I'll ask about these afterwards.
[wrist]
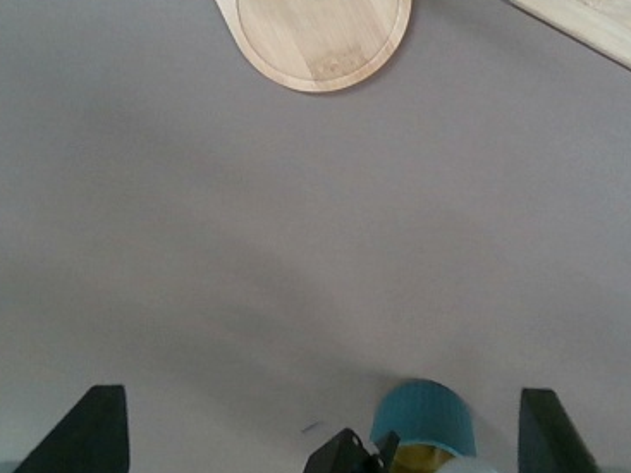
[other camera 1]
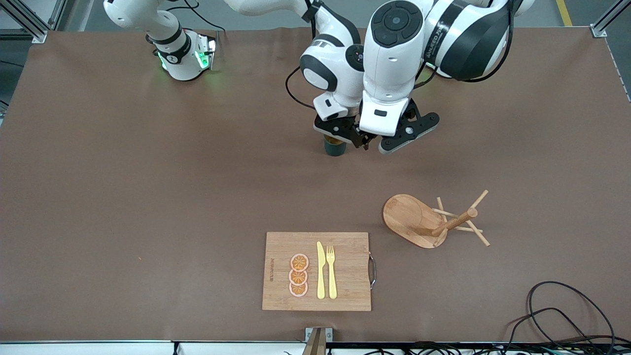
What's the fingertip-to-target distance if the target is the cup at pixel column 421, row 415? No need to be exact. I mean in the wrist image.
~319 millimetres

